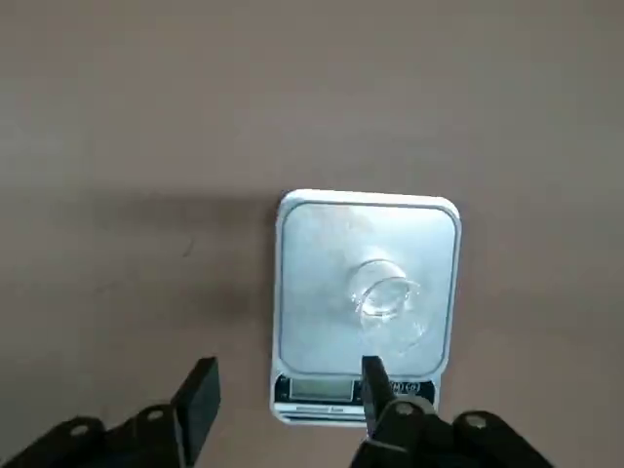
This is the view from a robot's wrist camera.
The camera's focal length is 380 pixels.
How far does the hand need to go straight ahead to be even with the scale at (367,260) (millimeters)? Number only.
141
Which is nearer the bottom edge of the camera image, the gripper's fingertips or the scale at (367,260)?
the gripper's fingertips
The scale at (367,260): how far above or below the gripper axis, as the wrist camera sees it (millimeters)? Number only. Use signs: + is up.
19
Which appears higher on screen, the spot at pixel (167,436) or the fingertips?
the fingertips
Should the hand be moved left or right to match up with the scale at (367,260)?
right
